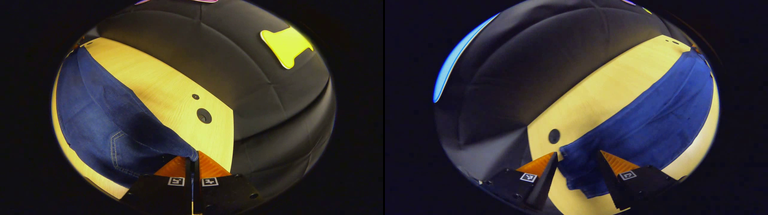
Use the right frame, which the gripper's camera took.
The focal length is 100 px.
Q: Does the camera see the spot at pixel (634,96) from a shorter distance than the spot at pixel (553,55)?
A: No.
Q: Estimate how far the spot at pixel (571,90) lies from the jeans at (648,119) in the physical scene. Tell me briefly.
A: ~292mm
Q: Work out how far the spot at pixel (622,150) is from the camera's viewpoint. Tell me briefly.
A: 190mm.
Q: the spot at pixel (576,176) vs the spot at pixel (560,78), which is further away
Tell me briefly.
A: The more distant is the spot at pixel (560,78).
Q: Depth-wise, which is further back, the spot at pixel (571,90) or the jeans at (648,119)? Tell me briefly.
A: The more distant is the spot at pixel (571,90).
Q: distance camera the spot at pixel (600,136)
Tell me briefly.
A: It's 235mm away.
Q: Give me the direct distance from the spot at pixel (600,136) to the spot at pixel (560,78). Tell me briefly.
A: Best guess: 225mm.
